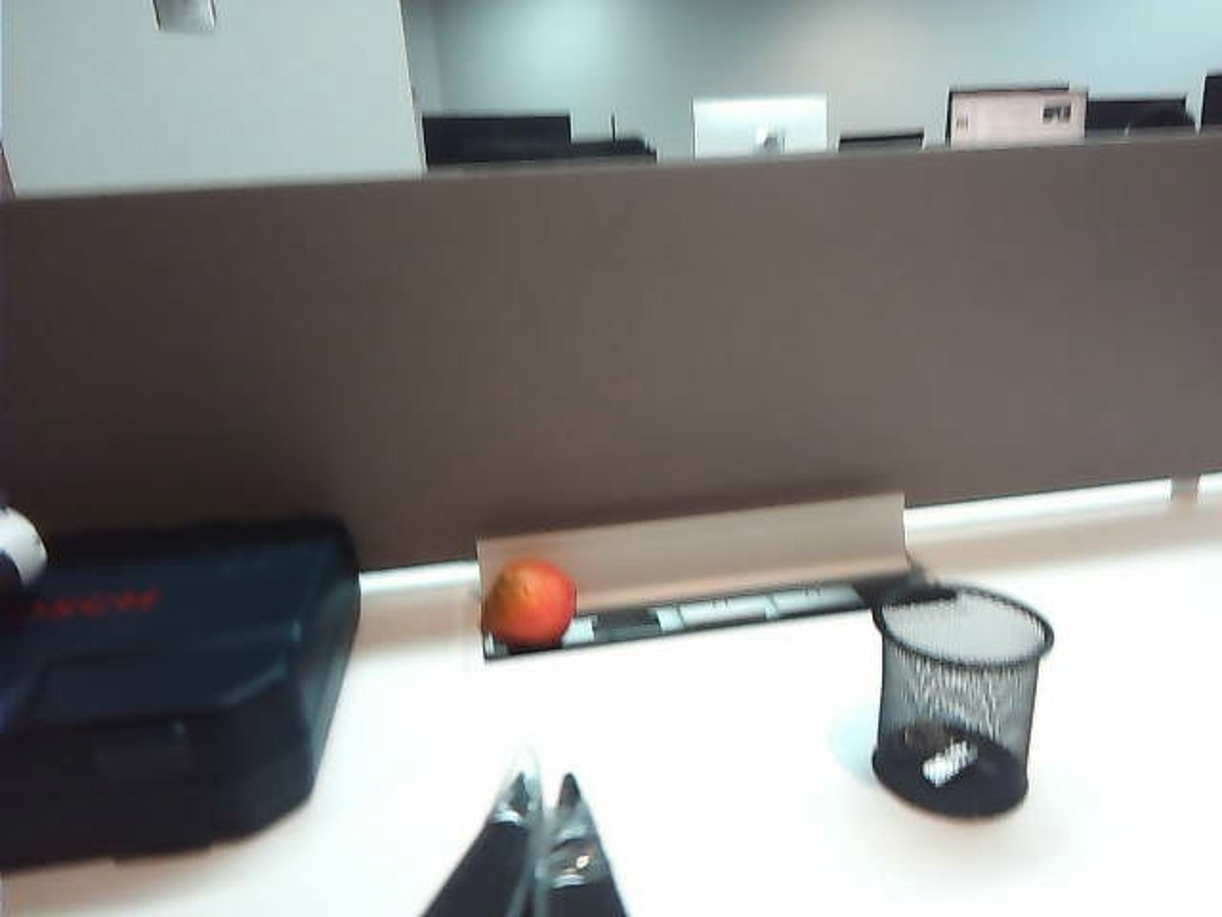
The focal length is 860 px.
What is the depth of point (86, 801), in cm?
44.5
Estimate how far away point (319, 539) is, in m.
0.639
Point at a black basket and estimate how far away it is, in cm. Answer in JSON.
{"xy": [940, 765], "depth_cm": 46.2}
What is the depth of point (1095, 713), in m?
0.542
